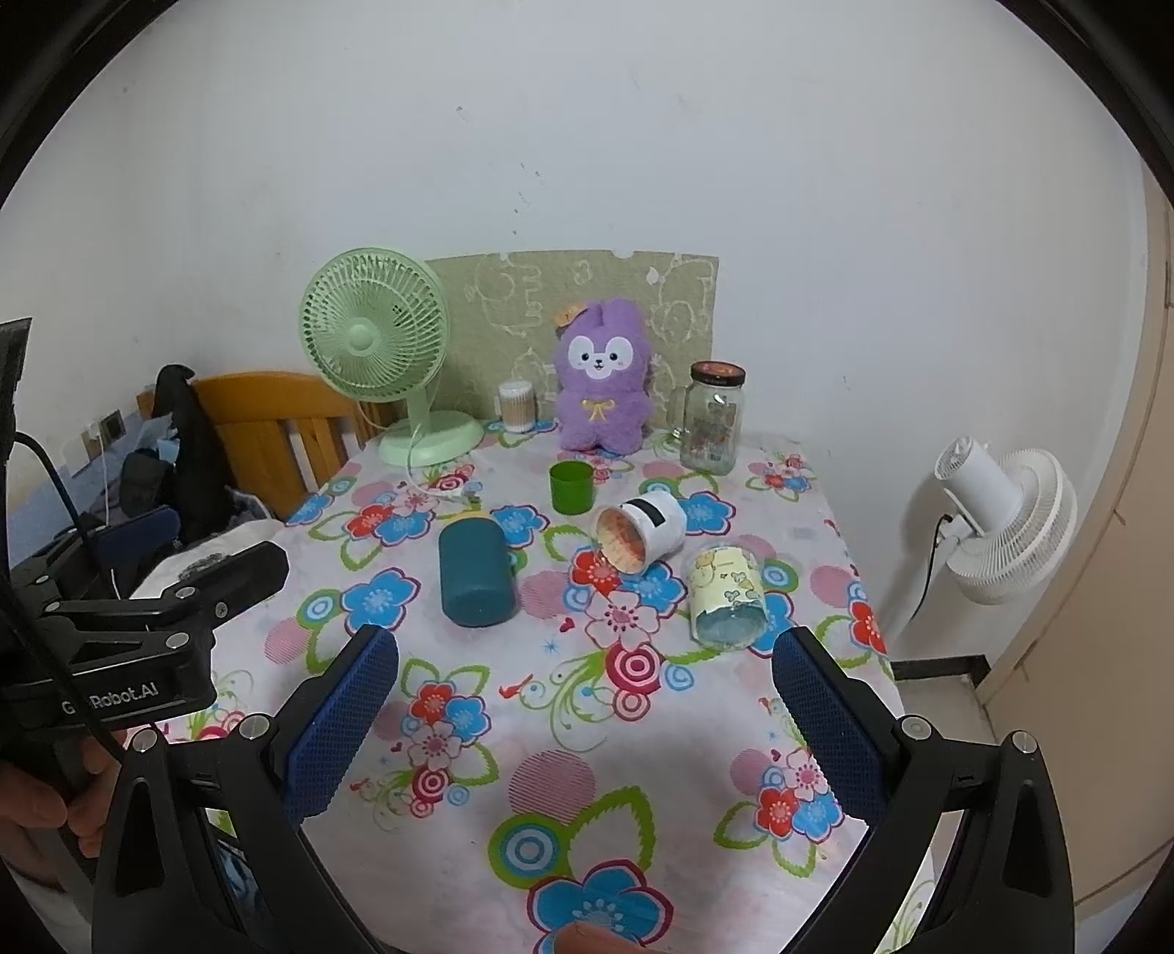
With the pale yellow cartoon cup at (727,596) as the reference, the dark teal cup at (475,563) lies to the left in the picture.
toward the pale yellow cartoon cup at (727,596), the camera-relative depth direction for the small green cup at (571,486): closer
Seen from the camera, the offset of the small green cup at (571,486) from the dark teal cup at (475,563) is 7.9cm right, 7.0cm up and 12.3cm forward.
